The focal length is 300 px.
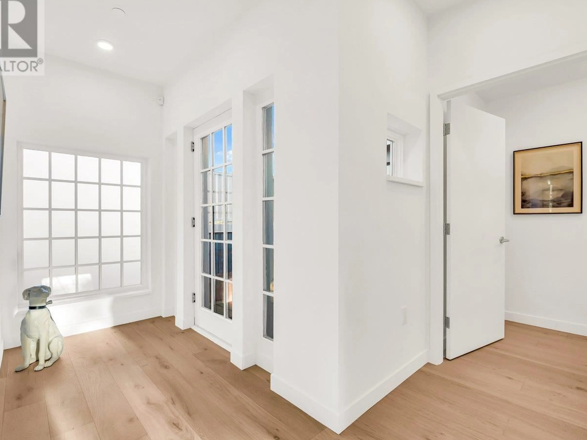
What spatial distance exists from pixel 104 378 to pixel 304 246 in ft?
5.65

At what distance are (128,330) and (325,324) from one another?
2307 millimetres

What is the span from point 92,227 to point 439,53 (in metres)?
3.52

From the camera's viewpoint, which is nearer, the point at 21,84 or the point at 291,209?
the point at 291,209

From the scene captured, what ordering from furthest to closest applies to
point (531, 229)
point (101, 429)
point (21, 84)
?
point (531, 229)
point (21, 84)
point (101, 429)

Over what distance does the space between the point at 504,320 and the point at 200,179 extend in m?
3.29

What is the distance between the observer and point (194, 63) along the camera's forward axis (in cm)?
283

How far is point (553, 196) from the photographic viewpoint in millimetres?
3224

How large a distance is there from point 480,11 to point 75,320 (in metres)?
4.24

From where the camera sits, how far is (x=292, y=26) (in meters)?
1.85

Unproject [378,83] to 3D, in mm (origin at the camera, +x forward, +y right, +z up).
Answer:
(1864, 521, 845)

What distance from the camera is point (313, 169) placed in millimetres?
1698

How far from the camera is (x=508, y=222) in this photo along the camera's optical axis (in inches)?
139

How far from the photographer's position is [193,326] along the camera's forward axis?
3.03 m

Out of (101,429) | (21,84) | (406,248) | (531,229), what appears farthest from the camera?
(531,229)

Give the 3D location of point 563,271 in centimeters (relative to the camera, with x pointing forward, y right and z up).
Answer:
(315, 279, -53)

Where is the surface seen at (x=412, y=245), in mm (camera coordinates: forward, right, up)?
(2193, 868, -191)

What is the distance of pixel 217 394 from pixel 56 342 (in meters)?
1.42

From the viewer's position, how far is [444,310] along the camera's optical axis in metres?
2.43

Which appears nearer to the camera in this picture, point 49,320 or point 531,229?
point 49,320

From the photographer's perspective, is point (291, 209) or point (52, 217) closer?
point (291, 209)

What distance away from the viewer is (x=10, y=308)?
2.49 meters

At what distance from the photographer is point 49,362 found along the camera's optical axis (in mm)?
2209
